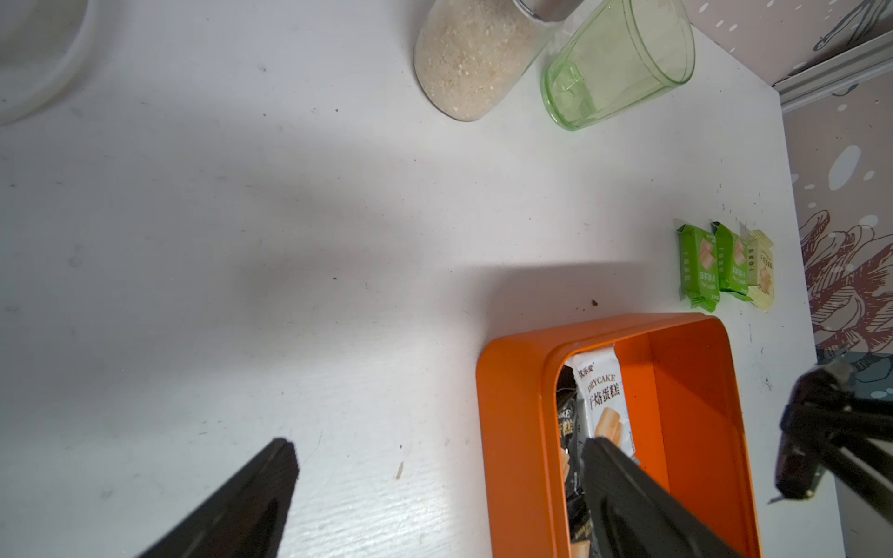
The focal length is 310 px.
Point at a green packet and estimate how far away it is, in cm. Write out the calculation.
Position in the image: (730, 245)
Edge pixels: (728, 228), (736, 296)
Apparent span = sqrt((736 - 728)^2 + (296 - 228)^2) = 68 px
Physical span: about 7.3 cm
Distance = focal length * physical span / apparent span = 310 * 7.3 / 68 = 33.3 cm
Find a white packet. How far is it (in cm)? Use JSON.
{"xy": [596, 365], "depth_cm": 19.7}
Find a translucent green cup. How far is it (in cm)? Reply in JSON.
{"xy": [628, 55], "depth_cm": 18.9}
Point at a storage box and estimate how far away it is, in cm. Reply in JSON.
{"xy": [674, 353], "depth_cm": 26.0}
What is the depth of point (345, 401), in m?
0.157
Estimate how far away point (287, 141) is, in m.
0.158
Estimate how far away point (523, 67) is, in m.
0.172
